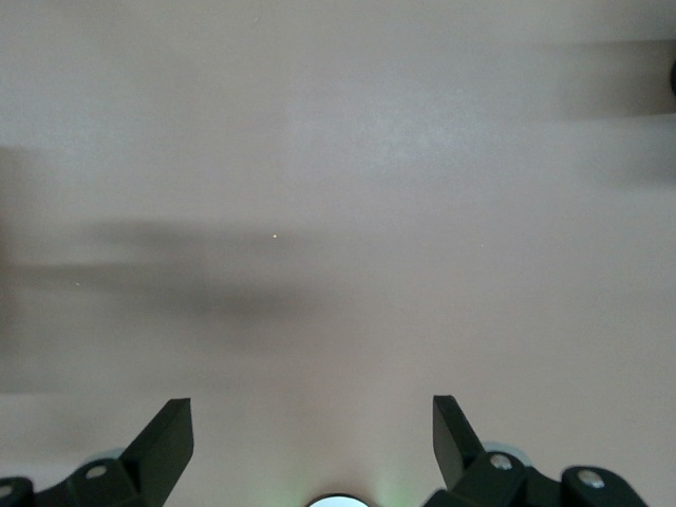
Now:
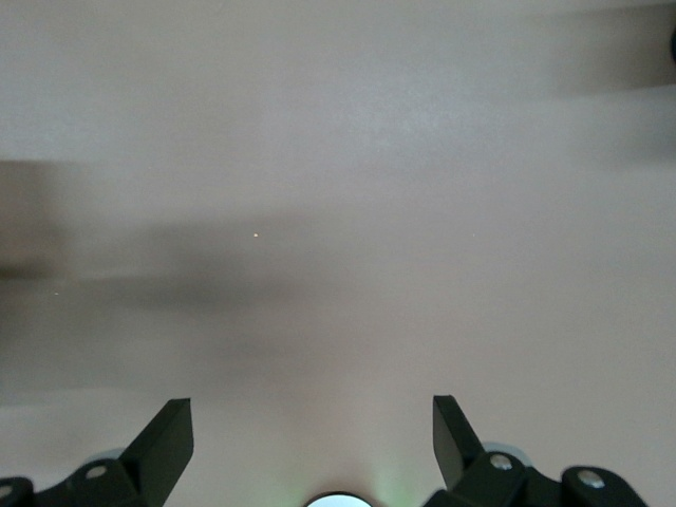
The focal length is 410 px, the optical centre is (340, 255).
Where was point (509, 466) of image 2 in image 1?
on the gripper
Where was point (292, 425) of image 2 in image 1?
[297, 424]
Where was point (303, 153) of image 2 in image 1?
[324, 160]
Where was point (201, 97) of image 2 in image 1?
[230, 103]
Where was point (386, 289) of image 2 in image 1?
[396, 294]
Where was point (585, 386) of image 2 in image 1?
[584, 397]
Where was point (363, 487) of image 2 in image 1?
[364, 489]
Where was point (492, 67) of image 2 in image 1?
[506, 88]
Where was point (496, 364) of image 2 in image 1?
[499, 372]
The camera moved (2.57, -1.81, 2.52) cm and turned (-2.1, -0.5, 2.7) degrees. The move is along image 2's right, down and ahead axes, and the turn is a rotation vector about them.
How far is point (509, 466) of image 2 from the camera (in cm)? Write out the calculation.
In image 1: it moves with the camera, so can't triangulate
Estimated depth ≈ 10.3 cm
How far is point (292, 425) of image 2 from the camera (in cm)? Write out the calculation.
In image 1: (297, 424)
Lens distortion: small
Without the rotation = (297, 424) rotated by (2.1, 0.5, -2.7) degrees = (309, 408)
Disparity in x = 309 − 292 = 17 px
Pixels from centre = 309 − 340 = -31 px
Depth = (focal length × move right − pixels from centre × move ahead) / disparity = (410 × 2.57 − (-31) × 2.52) / 17 = (1053.7 − (-78.12)) / 17 = 1131.82 / 17 = 66.6 cm
